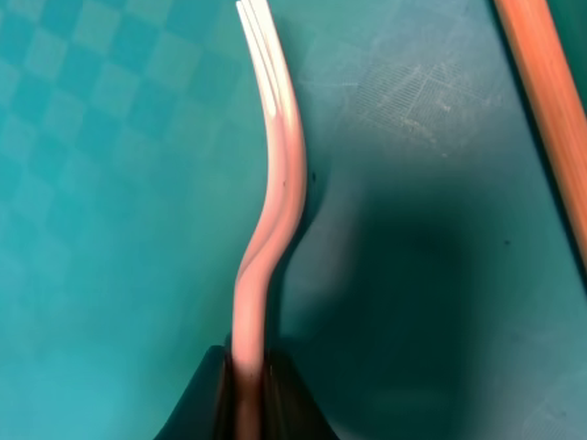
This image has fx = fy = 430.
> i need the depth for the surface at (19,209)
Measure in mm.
Roughly 115 millimetres from the viewpoint.
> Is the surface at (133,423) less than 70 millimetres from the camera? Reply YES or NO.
NO
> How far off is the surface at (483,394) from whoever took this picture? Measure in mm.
The depth is 93 millimetres.
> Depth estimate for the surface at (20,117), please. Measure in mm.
About 113 millimetres from the camera.
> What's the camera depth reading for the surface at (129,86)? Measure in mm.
Its depth is about 105 millimetres.
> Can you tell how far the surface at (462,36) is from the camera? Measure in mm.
It's roughly 89 millimetres from the lens.
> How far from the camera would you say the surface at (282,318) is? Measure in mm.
Its depth is about 101 millimetres.
